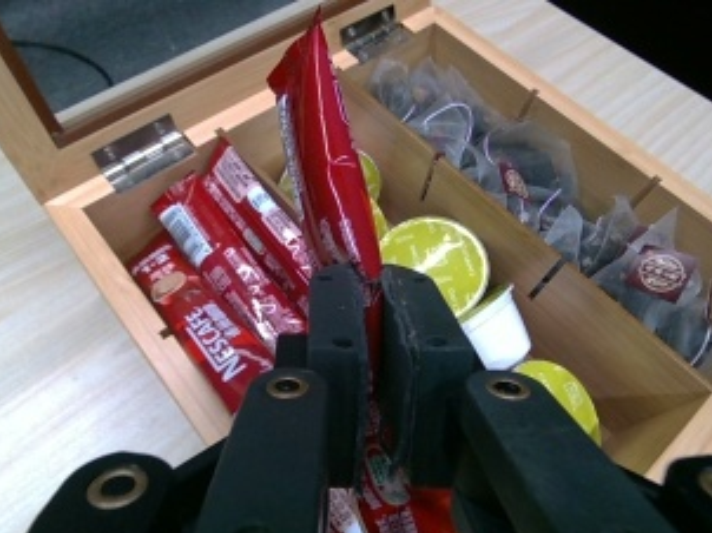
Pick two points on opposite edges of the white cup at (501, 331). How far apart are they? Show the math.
Physical span ≈ 3.0 cm
Edge pixels: (483, 299), (518, 361)
Span in the image = √((518 - 483)² + (361 - 299)²) = 71 px
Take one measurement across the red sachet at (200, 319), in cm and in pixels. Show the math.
Physical span ≈ 2.1 cm
Edge pixels: (177, 339), (222, 301)
Span in the image = √((222 - 177)² + (339 - 301)²) = 59 px
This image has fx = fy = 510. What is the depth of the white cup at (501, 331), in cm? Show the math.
Depth = focal length × physical span / span in the image = 510 × 3.0 / 71 = 21.5 cm
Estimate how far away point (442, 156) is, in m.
0.231
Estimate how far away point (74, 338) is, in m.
0.258
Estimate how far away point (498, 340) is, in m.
0.213
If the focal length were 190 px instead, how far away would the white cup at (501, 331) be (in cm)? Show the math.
Depth = focal length × physical span / span in the image = 190 × 3.0 / 71 = 8.0 cm
